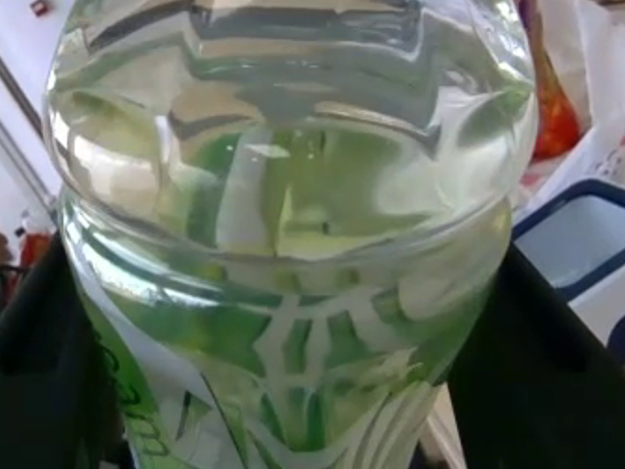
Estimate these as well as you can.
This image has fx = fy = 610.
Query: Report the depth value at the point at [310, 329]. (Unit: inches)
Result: 3.0 inches
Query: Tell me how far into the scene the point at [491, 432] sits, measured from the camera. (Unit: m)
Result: 0.090 metres
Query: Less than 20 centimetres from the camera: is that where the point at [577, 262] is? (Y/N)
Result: N
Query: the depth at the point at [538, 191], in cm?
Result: 54.7 centimetres
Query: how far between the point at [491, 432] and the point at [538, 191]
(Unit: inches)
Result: 19.3 inches
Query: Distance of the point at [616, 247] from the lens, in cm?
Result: 38.4 centimetres
